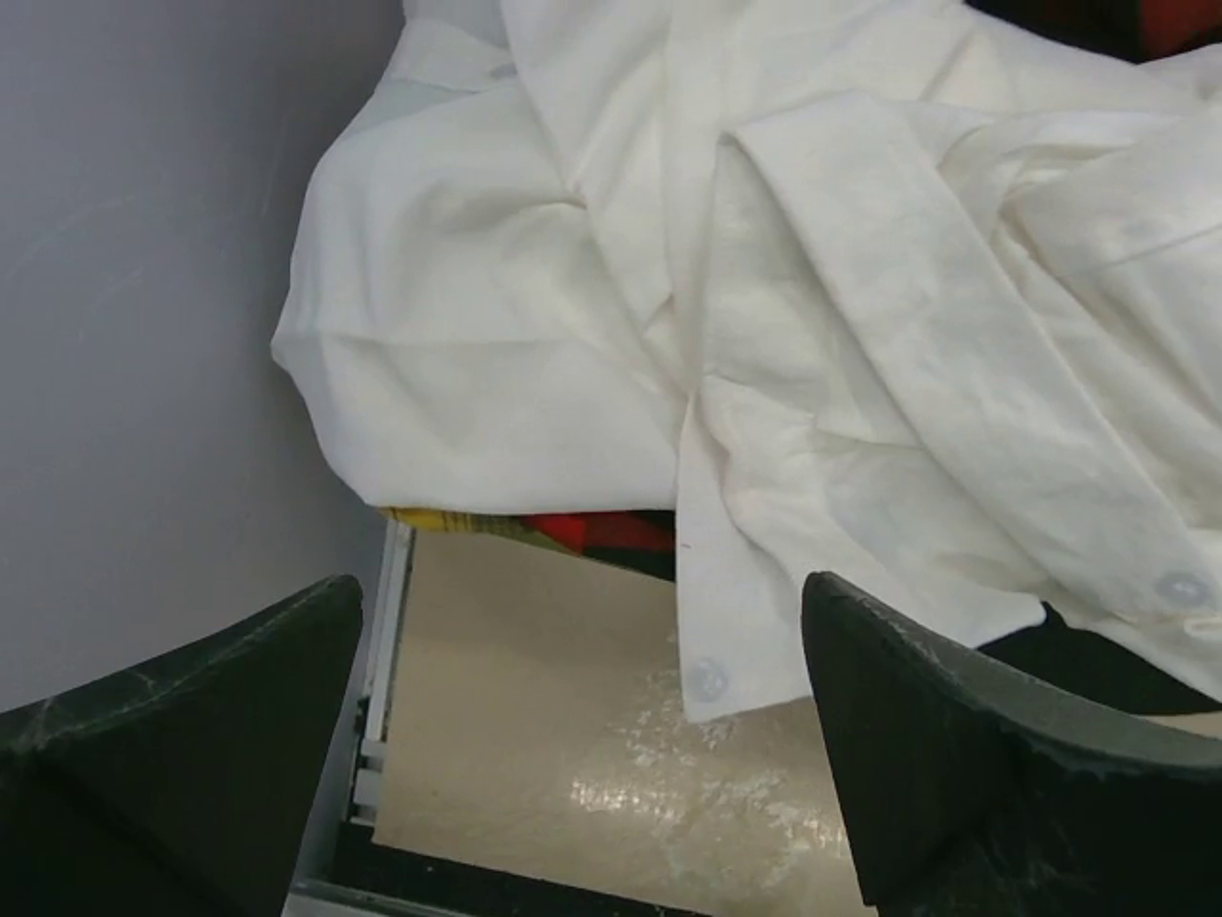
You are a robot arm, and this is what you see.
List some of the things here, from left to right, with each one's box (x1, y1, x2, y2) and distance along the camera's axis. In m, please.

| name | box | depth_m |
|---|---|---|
| white cloth garment | [275, 0, 1222, 720] | 0.220 |
| red plaid fabric | [519, 510, 676, 581] | 0.251 |

